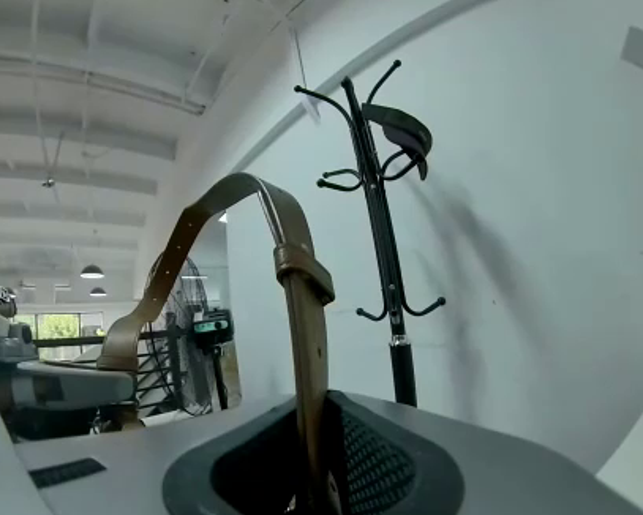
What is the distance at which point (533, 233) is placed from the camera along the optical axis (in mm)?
530

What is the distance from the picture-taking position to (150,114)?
2.339m

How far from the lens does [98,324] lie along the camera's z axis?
4110 millimetres

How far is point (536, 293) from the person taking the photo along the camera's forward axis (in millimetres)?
511

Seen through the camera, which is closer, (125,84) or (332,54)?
(332,54)

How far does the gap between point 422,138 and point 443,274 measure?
16.15 inches

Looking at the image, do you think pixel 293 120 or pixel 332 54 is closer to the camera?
pixel 332 54

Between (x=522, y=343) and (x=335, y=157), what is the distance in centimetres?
100.2

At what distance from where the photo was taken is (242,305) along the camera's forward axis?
1572mm

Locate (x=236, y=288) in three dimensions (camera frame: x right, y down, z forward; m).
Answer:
(-0.619, 0.220, 1.654)

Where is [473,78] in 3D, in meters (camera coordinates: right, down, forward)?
(0.529, -0.634, 0.650)

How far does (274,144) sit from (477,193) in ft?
3.976

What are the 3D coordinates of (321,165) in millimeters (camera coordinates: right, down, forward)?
(1, -448, 1116)

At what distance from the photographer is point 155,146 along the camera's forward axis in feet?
9.369

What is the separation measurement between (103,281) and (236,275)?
202.78 inches

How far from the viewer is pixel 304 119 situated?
4.066ft

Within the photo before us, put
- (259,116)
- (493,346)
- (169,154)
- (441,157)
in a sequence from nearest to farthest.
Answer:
(493,346)
(441,157)
(259,116)
(169,154)

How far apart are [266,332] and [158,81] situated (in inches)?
102.78

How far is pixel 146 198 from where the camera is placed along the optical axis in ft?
12.213

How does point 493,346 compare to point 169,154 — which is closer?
point 493,346

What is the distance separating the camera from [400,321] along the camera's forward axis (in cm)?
50.3

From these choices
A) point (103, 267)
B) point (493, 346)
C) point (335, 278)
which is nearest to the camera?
point (493, 346)

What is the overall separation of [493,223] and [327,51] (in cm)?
121.5
